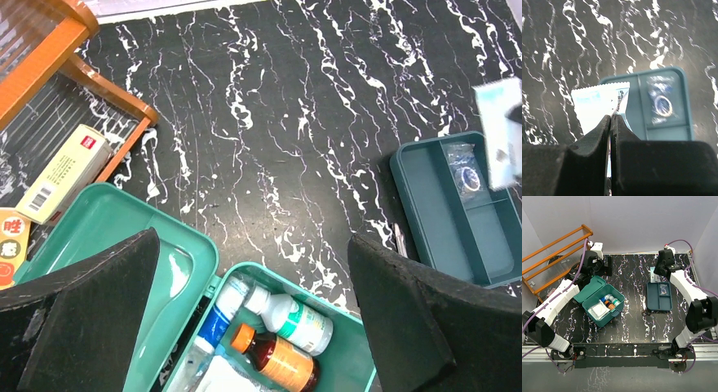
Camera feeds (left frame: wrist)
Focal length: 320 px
finger-to-orange rack at pixel x=122, y=96 gap ... 0.314m
